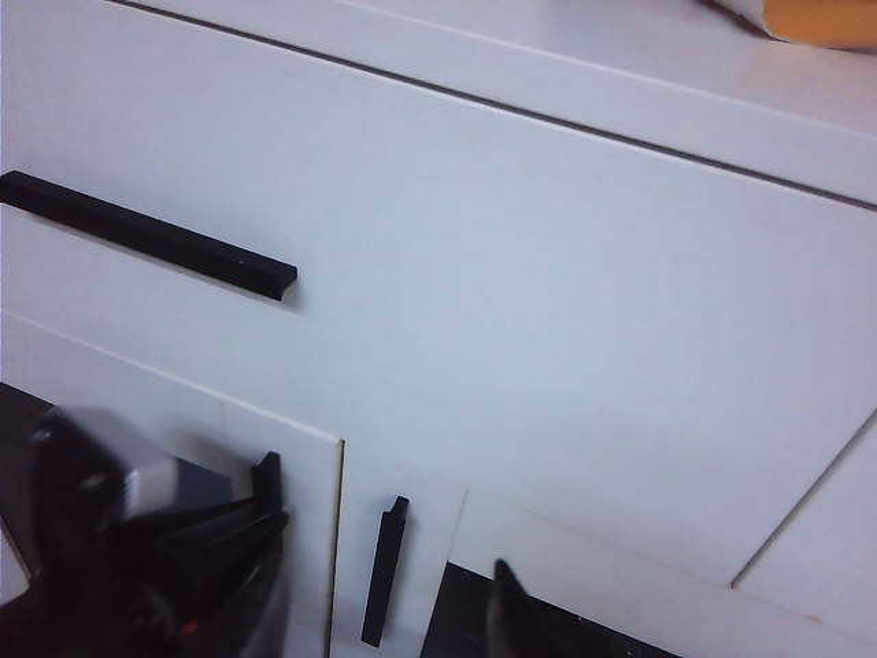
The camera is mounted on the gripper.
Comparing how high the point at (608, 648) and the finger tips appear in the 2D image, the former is lower.
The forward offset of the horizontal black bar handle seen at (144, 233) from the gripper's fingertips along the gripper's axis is 18.6 cm.
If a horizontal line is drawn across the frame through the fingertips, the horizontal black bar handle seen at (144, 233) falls above it.
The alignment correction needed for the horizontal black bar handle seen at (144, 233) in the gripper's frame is 12.5 cm to the left and 2.5 cm down.
